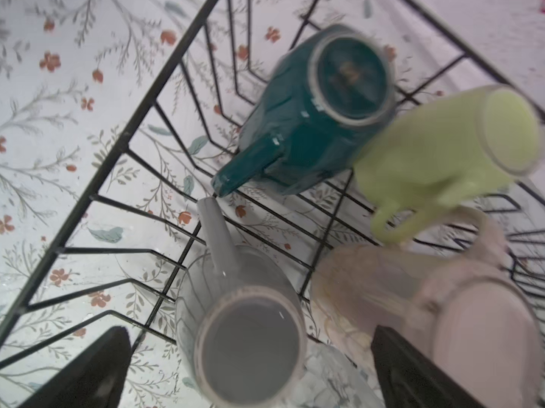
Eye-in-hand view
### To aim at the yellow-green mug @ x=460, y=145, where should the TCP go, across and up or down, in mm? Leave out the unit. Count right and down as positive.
(+134, -43)

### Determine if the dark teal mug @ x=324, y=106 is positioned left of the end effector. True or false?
False

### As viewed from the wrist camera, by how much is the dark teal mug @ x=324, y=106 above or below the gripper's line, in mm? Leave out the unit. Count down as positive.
-69

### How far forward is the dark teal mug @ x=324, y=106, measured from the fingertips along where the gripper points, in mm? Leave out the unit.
67

